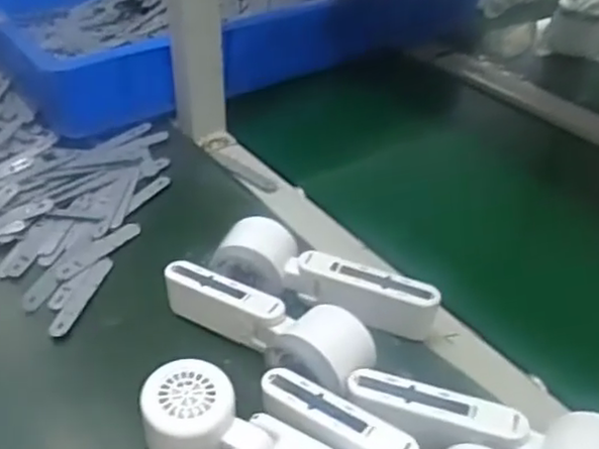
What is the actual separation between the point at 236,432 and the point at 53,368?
165 millimetres

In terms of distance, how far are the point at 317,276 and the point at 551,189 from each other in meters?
0.356

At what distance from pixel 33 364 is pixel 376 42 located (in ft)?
1.974

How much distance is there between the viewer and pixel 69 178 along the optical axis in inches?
25.46

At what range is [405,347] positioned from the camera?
505 millimetres

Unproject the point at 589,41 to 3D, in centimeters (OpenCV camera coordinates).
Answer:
(34.2, -21.9, 91.0)

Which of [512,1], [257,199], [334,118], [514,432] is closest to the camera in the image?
[514,432]

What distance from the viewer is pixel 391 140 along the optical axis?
0.809m

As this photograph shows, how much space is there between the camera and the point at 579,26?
90.4 cm

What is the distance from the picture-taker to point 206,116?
2.337 feet

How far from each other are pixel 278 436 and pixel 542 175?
1.569 ft

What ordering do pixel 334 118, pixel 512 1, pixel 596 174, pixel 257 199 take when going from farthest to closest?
pixel 512 1
pixel 334 118
pixel 596 174
pixel 257 199

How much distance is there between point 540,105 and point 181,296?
0.531 m

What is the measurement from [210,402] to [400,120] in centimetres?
50.7

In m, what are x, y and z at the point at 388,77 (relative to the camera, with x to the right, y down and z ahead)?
(0.102, -0.179, 0.877)

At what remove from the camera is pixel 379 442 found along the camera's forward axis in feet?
1.295

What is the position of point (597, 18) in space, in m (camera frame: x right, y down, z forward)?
(0.343, -0.240, 0.890)

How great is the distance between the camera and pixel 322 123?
0.833 metres

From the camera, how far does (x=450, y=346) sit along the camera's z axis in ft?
1.690

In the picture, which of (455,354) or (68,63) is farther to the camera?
(68,63)

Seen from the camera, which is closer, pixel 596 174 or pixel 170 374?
pixel 170 374

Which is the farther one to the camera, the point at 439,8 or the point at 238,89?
the point at 439,8

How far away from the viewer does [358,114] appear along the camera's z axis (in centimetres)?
83.9
